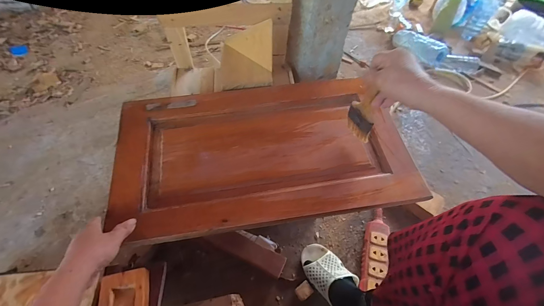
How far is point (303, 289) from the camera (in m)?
0.564
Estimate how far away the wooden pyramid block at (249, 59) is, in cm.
61.2
